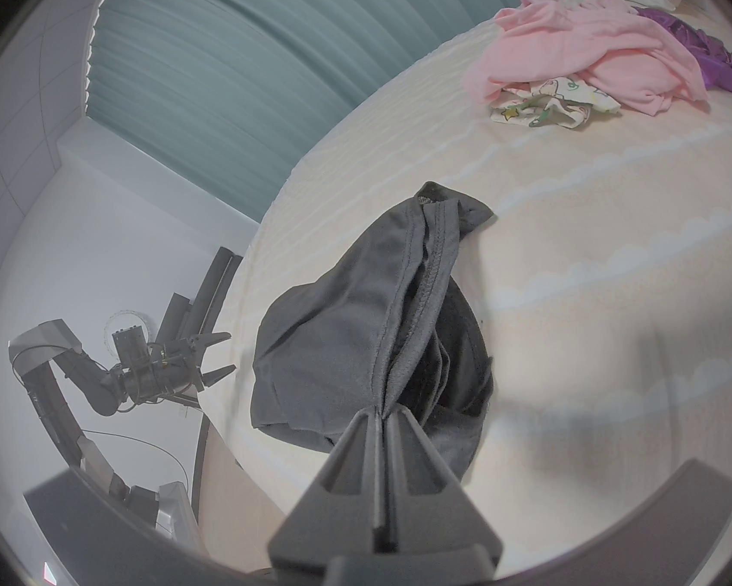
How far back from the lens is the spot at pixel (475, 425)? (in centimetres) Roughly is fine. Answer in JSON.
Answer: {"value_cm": 10}
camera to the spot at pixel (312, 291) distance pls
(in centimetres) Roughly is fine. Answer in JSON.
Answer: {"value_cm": 25}
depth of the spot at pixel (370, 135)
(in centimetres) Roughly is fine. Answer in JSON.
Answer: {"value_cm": 49}
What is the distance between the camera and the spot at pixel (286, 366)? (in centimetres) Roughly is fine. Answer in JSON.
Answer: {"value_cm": 22}
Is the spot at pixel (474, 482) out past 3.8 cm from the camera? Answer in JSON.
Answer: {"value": true}
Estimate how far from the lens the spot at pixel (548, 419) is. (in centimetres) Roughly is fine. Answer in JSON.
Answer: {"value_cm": 8}
